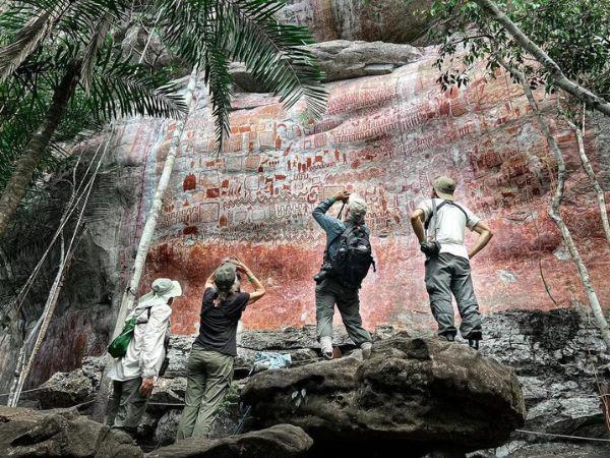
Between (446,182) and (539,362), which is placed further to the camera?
(539,362)

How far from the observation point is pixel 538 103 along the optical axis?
32.2 ft

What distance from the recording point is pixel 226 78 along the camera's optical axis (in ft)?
25.1

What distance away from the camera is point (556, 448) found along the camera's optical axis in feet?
19.5

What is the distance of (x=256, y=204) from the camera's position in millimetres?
11367

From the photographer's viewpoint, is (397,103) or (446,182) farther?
(397,103)

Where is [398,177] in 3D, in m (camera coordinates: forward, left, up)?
(10.95, -1.70, 0.94)

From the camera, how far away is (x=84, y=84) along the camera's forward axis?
5930mm

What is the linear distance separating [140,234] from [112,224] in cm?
67

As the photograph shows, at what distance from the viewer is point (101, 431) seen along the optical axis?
3.74 m

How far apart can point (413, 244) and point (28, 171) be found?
20.8 feet

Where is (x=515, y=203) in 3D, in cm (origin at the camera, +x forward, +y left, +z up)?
(966, -340, 42)

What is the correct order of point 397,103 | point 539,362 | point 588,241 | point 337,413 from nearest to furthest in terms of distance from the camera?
point 337,413 < point 539,362 < point 588,241 < point 397,103

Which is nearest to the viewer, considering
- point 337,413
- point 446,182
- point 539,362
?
point 337,413

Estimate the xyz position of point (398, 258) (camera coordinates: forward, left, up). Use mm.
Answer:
(10203, -1586, -494)

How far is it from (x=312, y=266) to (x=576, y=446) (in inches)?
216

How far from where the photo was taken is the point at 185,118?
344 inches

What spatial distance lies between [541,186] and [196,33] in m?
5.81

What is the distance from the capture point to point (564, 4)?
27.3ft

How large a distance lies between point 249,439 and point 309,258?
683 centimetres

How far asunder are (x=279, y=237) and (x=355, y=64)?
4517mm

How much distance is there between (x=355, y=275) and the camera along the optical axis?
5.75m

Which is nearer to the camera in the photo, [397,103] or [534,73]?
[534,73]
